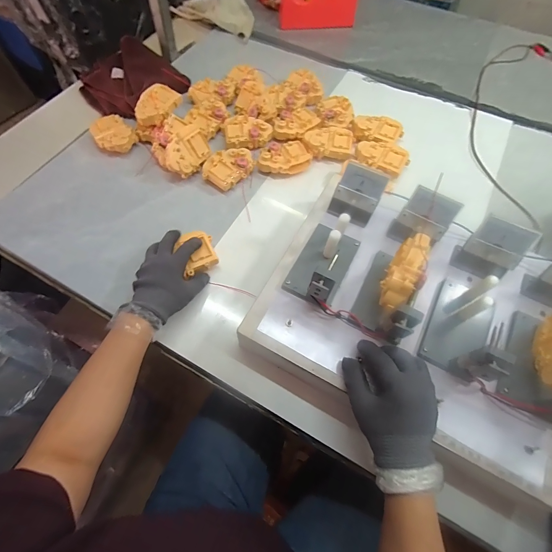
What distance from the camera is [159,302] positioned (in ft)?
1.336

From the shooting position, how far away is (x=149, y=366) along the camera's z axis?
92.6 centimetres

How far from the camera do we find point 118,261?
502 millimetres

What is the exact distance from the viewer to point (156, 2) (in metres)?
0.692

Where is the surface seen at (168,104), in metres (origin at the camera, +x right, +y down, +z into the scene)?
(-0.221, -0.346, 0.615)

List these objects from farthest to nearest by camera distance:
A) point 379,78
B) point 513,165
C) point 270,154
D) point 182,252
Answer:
1. point 379,78
2. point 513,165
3. point 270,154
4. point 182,252

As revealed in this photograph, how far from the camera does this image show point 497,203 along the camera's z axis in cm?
61.0

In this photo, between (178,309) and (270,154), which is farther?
(270,154)

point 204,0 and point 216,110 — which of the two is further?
point 204,0

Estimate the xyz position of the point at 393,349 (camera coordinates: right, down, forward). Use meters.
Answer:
(0.135, 0.086, 0.359)

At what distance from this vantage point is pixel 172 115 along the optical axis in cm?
59.6

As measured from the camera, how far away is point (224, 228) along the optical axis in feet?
1.789

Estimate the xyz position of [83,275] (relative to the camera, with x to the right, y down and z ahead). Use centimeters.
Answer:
(-31.7, 0.0, 48.7)

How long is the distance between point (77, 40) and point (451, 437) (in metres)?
1.992

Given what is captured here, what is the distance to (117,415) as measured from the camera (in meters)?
0.363

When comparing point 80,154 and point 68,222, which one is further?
point 80,154

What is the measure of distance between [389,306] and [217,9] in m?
0.956

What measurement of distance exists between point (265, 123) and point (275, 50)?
34.1 cm

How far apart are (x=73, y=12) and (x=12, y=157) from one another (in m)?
1.156

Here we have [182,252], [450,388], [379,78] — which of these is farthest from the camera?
[379,78]

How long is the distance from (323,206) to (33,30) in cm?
192.3

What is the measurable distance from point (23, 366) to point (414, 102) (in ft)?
3.014

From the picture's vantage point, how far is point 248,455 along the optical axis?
52.0cm
